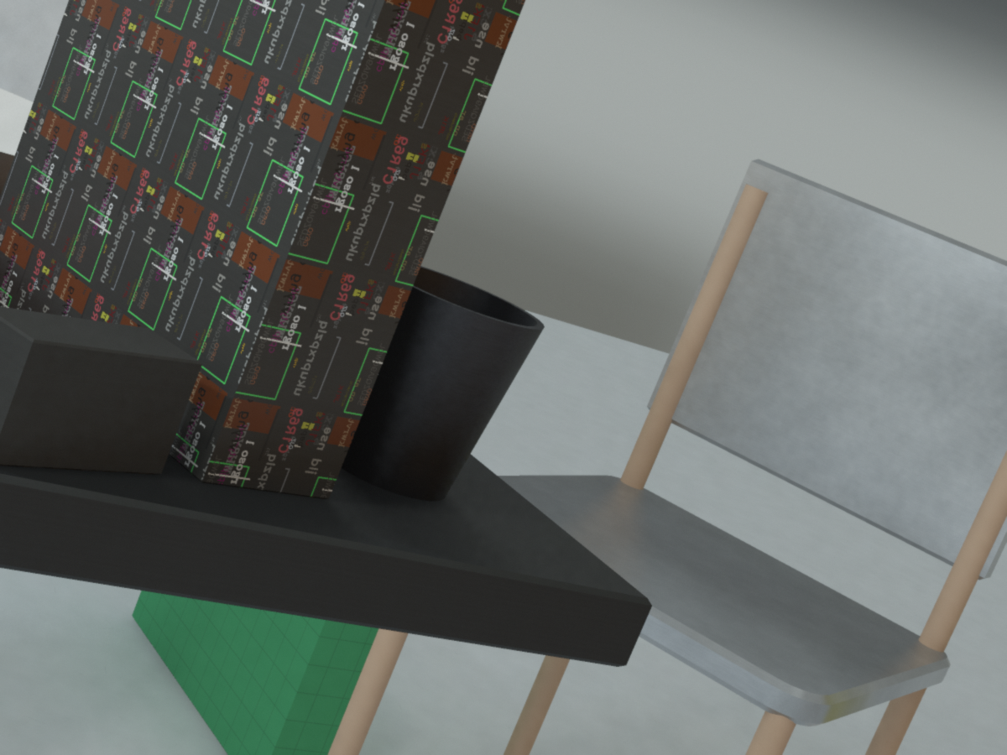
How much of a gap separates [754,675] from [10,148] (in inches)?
31.22

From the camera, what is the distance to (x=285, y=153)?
1.940ft

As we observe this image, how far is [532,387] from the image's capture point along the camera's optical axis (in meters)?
5.037

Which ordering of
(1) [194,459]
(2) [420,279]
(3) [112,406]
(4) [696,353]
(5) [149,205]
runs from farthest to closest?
(4) [696,353] > (2) [420,279] > (5) [149,205] > (1) [194,459] > (3) [112,406]

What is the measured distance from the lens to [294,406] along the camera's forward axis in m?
0.609

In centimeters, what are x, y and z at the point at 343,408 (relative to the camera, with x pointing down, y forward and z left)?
(1.1, 62.3, 5.7)

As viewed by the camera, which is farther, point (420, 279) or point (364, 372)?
point (420, 279)

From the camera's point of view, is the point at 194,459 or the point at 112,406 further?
the point at 194,459

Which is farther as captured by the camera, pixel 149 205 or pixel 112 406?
pixel 149 205

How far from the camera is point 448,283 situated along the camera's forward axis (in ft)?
2.373

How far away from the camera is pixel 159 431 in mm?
578

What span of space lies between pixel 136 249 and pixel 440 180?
0.120 meters

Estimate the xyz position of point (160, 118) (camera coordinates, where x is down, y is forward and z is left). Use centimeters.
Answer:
(-9.5, 64.8, 12.6)

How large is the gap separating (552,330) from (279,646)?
4361 millimetres

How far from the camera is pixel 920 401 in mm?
1828

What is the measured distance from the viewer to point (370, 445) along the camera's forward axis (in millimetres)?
676

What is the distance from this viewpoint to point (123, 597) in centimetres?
234.5

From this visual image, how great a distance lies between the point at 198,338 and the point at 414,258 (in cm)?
8.0

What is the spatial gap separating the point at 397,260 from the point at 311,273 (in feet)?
0.116

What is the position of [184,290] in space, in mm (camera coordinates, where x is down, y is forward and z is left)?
(-31, 621, 113)

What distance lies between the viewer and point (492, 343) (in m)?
0.664

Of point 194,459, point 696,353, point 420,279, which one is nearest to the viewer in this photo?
point 194,459

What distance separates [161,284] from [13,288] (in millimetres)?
103
